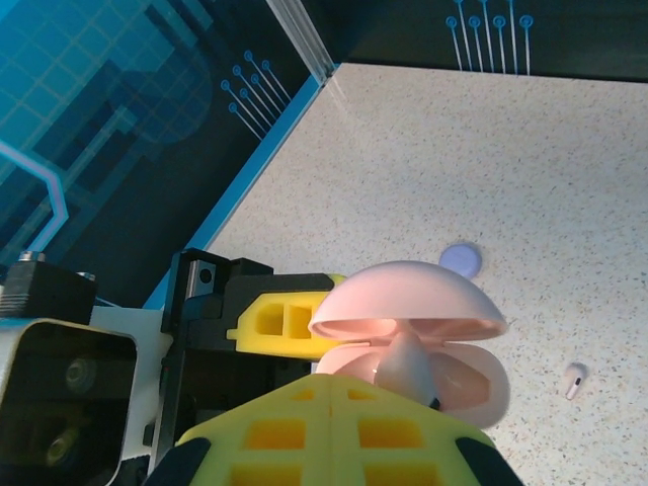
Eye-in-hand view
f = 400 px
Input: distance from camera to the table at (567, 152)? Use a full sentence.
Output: From the viewpoint of this photo, the table at (567, 152) is 504 mm away.
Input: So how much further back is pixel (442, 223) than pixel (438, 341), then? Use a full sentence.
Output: The offset in depth of pixel (442, 223) relative to pixel (438, 341) is 438 mm.
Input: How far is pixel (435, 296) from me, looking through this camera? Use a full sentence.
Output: The camera's distance to pixel (435, 296) comes out to 89 mm.
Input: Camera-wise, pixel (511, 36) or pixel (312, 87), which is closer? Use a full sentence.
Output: Between pixel (511, 36) and pixel (312, 87), the one that comes first in depth is pixel (511, 36).
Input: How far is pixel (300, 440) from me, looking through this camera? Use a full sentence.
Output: Pixel (300, 440) has a depth from the camera of 71 mm.
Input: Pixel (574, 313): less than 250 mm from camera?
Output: no
